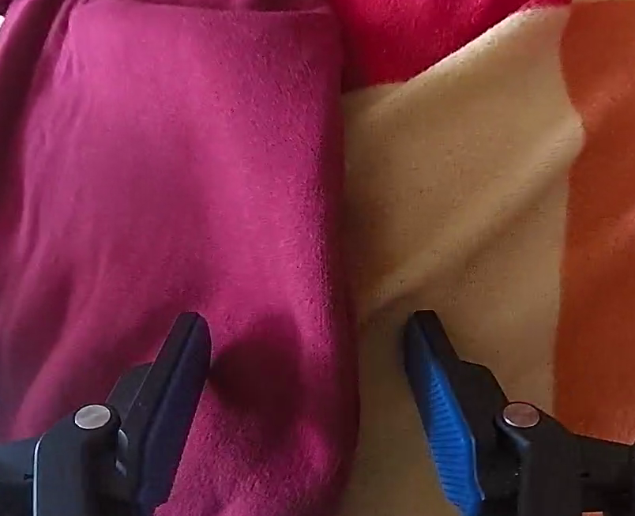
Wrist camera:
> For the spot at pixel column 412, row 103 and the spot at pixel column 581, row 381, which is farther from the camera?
the spot at pixel column 412, row 103
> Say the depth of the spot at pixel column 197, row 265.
156 mm
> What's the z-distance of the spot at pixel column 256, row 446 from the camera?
124 mm
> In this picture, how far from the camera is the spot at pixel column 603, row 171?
118 mm
